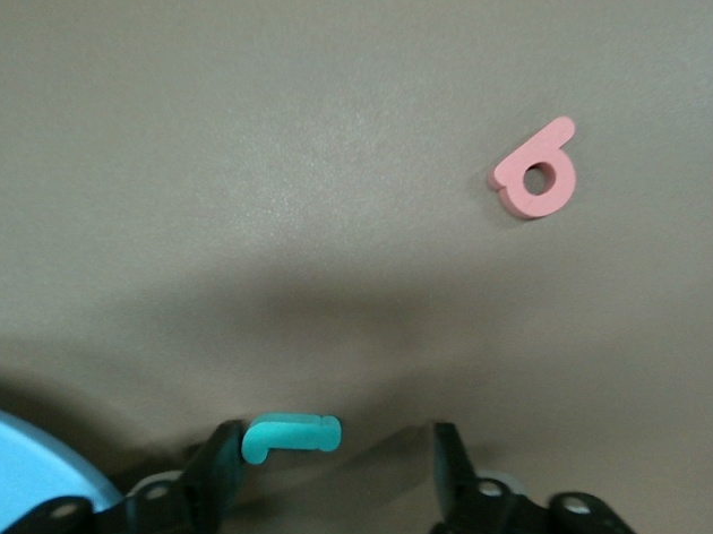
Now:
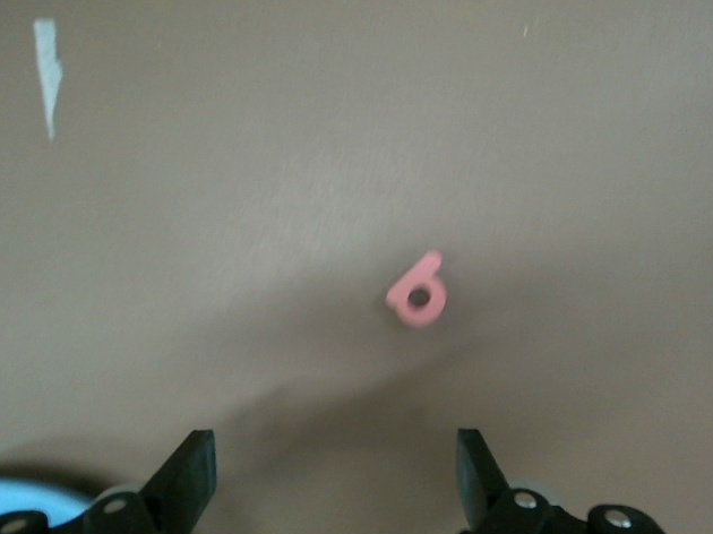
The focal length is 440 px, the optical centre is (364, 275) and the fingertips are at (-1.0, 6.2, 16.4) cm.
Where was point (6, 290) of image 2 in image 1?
out of view
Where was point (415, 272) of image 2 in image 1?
[535, 145]
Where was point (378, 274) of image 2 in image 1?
[482, 145]
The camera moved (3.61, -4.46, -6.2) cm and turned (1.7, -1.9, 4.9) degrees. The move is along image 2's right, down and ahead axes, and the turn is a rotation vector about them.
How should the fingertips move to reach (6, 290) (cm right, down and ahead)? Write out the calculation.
In image 1: out of view, so can't triangulate
Depth ≈ 20.9 cm
Right of the camera ≈ -17.2 cm
Down from the camera ≈ 0.7 cm
Offset = (right, down, depth) − fingertips = (-17.2, 0.7, 20.9) − (-1.0, 6.2, 16.4) = (-16.2, -5.5, 4.5) cm
Between the fingers? no
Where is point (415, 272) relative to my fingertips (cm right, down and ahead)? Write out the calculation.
In image 1: (535, 145)
Lens distortion: small
Corrected for the turn = (535, 145) rotated by (-1.7, 1.9, -4.9) degrees = (539, 143)
Disparity in y = 143 − 272 = -129 px
Pixels from centre = 143 − 275 = -132 px
Depth = (focal length × move down − pixels from centre × move ahead) ÷ disparity = (440 × (-4.46) − (-132) × (-6.2)) ÷ (-129) = (-1962.4 − 818.4) ÷ (-129) = -2780.8 ÷ (-129) = 21.6 cm
Right of the camera = (x − centre x) × depth ÷ focal length = (415 − 364) × 21.6 ÷ 440 = 2.5 cm
Down from the camera = (y − centre y) × depth ÷ focal length = (272 − 275) × 21.6 ÷ 440 = -0.1 cm
Offset = (right, down, depth) − fingertips = (2.5, -0.1, 21.6) − (-1.0, 6.2, 16.4) = (3.5, -6.3, 5.2) cm
Between the fingers? no
